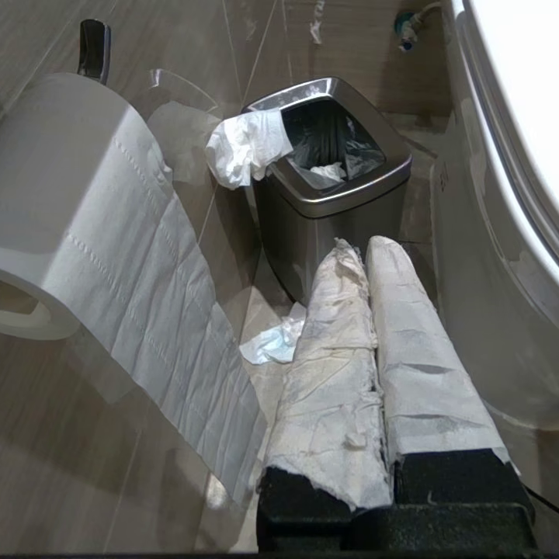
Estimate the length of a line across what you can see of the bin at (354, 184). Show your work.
Physical span ≈ 20.6 cm
Endpoints: (256, 201), (409, 175)
Apparent span = √((409 - 256)² + (201 - 175)²) = 155 px
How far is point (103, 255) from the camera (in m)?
0.204
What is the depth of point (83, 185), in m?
0.194
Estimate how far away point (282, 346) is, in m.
0.780
